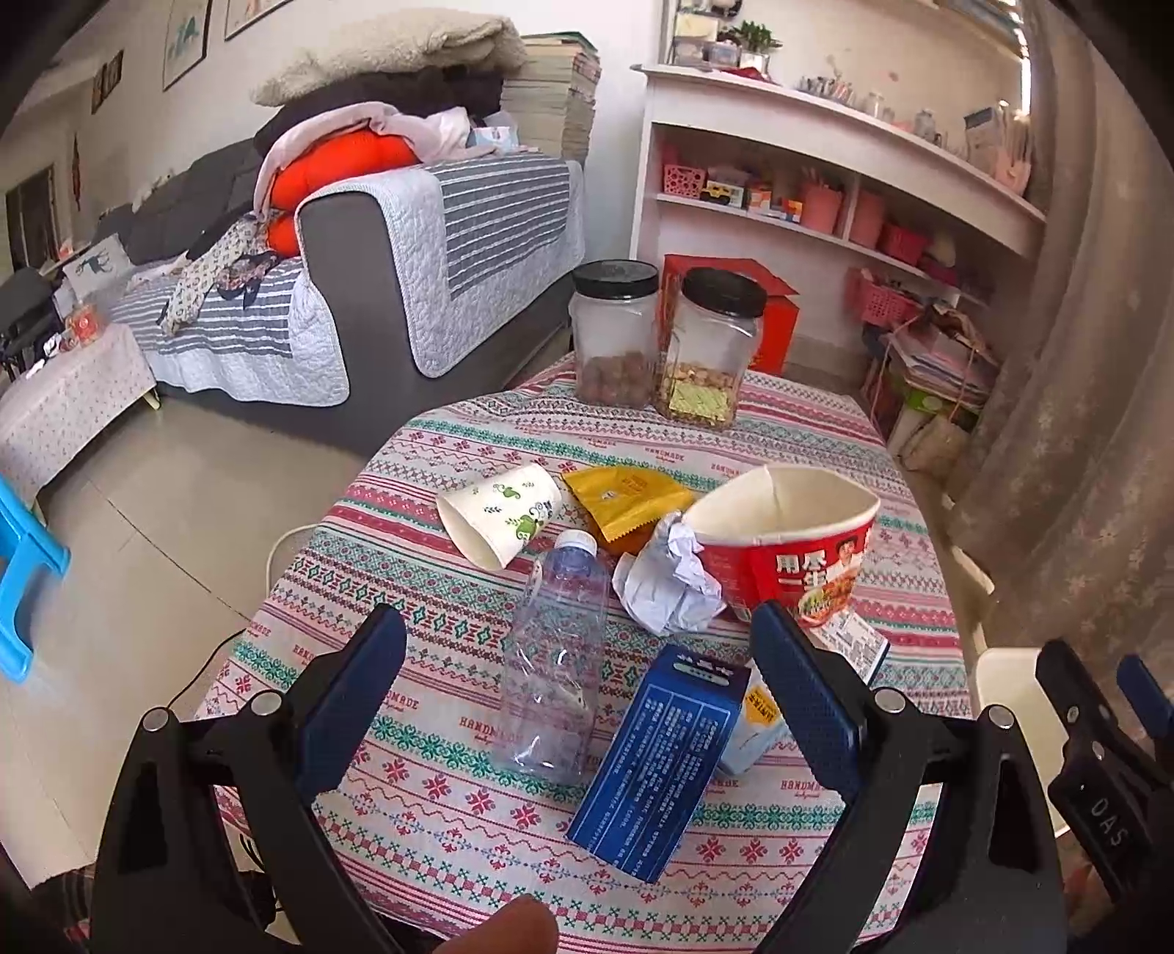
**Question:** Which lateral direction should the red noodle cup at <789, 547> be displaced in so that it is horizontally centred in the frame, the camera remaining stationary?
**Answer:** left

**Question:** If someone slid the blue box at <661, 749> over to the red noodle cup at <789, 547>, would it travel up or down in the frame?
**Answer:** up

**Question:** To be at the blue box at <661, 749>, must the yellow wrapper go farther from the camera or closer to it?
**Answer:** closer

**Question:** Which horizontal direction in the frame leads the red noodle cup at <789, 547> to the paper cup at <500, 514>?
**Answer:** left

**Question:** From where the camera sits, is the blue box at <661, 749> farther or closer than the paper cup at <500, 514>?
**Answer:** closer

